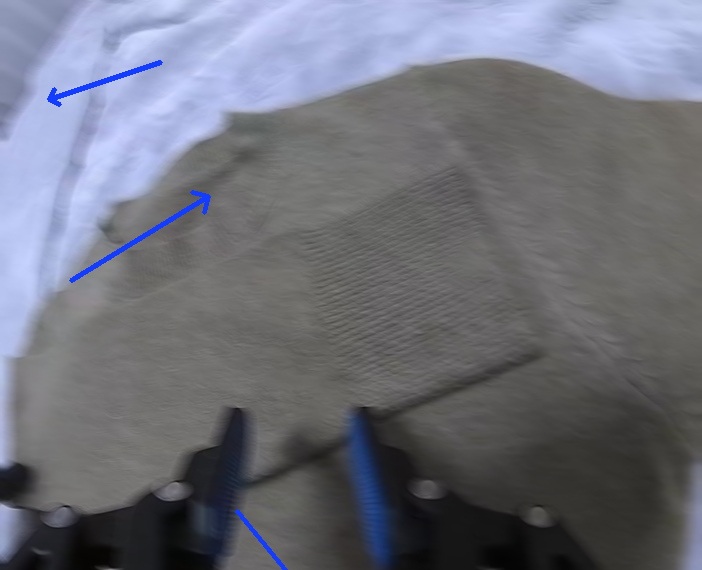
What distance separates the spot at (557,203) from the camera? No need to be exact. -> ~13 cm
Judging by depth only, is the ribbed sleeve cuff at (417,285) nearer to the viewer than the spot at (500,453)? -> Nope
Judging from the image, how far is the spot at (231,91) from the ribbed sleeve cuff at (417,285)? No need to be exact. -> ~18 cm
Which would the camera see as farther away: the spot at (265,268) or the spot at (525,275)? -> The spot at (265,268)
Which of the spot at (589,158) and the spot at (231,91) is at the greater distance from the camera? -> The spot at (231,91)
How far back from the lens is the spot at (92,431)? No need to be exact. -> ~18 cm
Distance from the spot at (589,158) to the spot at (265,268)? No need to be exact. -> ~15 cm
